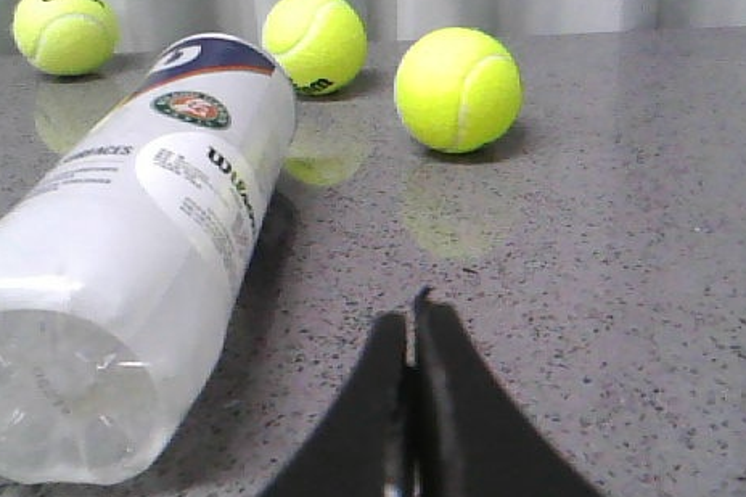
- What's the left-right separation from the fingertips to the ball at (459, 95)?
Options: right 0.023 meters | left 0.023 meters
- right 0.023 meters
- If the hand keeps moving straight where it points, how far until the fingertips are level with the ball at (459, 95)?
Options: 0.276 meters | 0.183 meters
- 0.276 meters
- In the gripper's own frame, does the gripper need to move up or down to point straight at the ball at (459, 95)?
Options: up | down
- down
